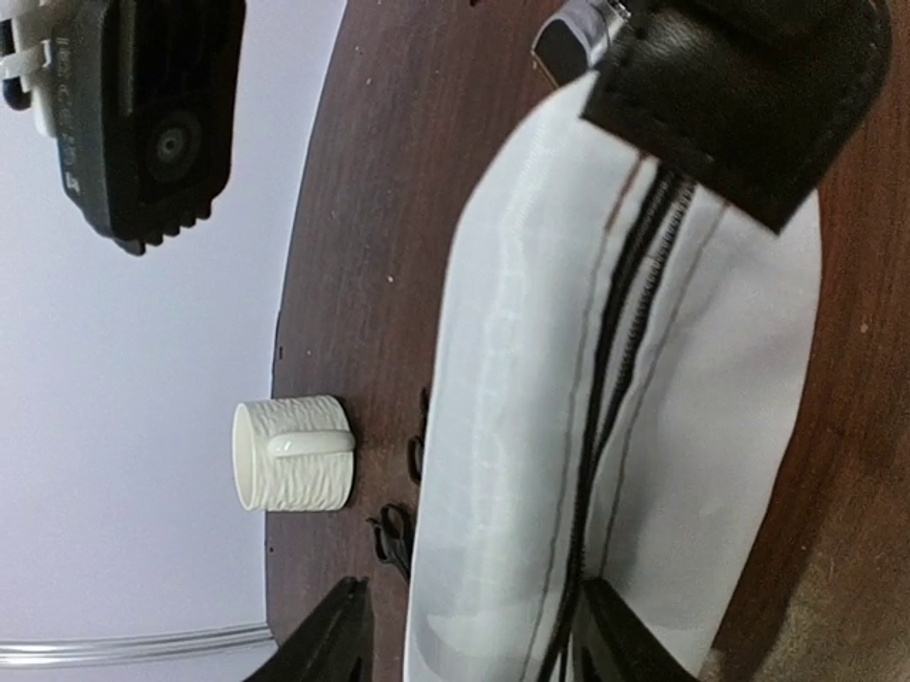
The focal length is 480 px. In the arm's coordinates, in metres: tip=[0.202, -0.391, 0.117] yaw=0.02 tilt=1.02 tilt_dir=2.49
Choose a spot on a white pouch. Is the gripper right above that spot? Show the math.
White pouch: at (526, 426)
Where the gripper would land: (473, 604)
Gap right in the picture ≈ 0.026 m
Gap up in the picture ≈ 0.039 m
Picture right, in the arm's axes = (cos(yaw), sin(yaw)) = (cos(0.02), sin(0.02)) = (1.000, 0.020)
Picture up, in the arm's axes = (-sin(yaw), cos(yaw)) = (-0.020, 1.000)
Move = gap right × picture right + gap up × picture up = 0.026 × (1.000, 0.020) + 0.039 × (-0.020, 1.000) = (0.025, 0.040) m
Target = tip + move = (0.202, -0.391) + (0.025, 0.040) = (0.227, -0.351) m
Length of the move = √(0.025² + 0.040²) = 0.047 m
Lined up (within 0.02 m)? 0.047 ≥ 0.02, so no
